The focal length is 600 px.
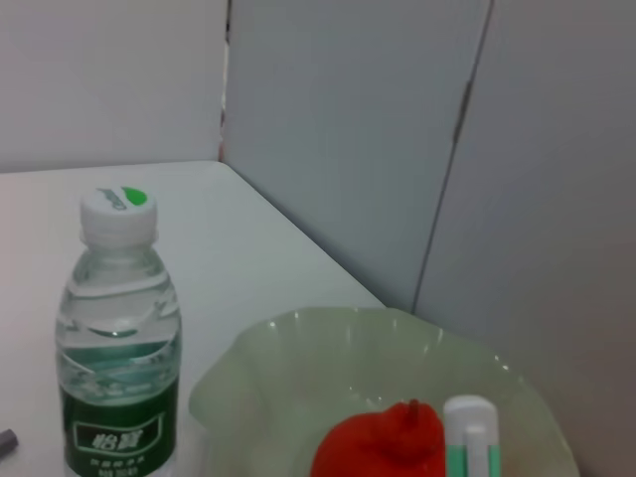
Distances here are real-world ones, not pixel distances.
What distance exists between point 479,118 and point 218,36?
1.415 feet

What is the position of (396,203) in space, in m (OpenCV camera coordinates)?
(0.064, -0.033, 0.537)

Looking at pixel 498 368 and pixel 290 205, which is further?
pixel 290 205

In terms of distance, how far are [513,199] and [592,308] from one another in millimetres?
92

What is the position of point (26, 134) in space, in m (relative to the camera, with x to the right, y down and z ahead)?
(-0.341, -0.120, 0.694)

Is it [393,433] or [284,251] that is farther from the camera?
[284,251]

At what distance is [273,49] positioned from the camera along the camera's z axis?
0.678 m

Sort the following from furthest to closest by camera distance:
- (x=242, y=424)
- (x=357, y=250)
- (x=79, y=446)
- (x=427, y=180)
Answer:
(x=357, y=250) → (x=427, y=180) → (x=242, y=424) → (x=79, y=446)

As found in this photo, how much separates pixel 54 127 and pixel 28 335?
1.118 feet

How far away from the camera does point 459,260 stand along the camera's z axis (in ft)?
1.579

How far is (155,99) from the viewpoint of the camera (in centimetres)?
75.2

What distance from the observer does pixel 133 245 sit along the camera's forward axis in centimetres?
26.9

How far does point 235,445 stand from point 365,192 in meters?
0.297

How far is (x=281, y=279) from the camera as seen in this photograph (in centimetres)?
56.9

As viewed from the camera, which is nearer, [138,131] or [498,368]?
[498,368]

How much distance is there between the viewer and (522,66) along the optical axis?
408 mm

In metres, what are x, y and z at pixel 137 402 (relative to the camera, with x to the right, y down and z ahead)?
(-0.090, 0.079, 0.293)

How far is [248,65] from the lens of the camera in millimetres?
730

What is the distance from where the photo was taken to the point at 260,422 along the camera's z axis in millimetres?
376

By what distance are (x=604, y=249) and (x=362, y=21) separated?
29.7 cm

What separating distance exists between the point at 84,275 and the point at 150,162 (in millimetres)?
532

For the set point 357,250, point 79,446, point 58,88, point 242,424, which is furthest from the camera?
point 58,88

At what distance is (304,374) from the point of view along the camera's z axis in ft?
1.356
